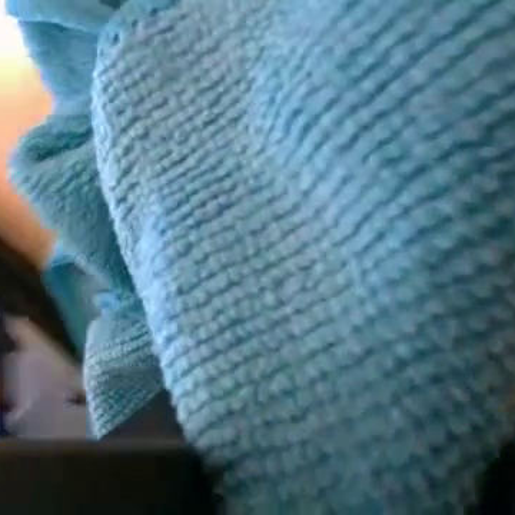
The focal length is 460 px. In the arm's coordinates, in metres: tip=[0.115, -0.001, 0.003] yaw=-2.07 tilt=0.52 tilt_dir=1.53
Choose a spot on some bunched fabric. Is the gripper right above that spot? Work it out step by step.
Bunched fabric: at (193, 374)
Going straight down, the gripper lands at: (297, 299)
Error right in the picture ≈ 0.005 m, after correcting for the viewing angle (in raw pixels, the point is left of the landing spot)
Error up in the picture ≈ 0.029 m, after correcting for the viewing angle (in raw pixels, the point is below the landing spot)
Picture right, in the arm's axes = (cos(yaw), sin(yaw)) = (cos(-2.07), sin(-2.07)) = (-0.479, -0.878)
Picture up, in the arm's axes = (-sin(yaw), cos(yaw)) = (0.878, -0.479)
Move = error right · picture right + error up · picture up = 0.005 · (-0.479, -0.878) + 0.029 · (0.878, -0.479) = (0.023, -0.018) m
Goal = tip + move = (0.115, -0.001) + (0.023, -0.018) = (0.138, -0.019) m
Distance to move = √(0.023² + (-0.018)²) = 0.029 m
Lined up (within 0.02 m)? 0.029 ≥ 0.02, so no
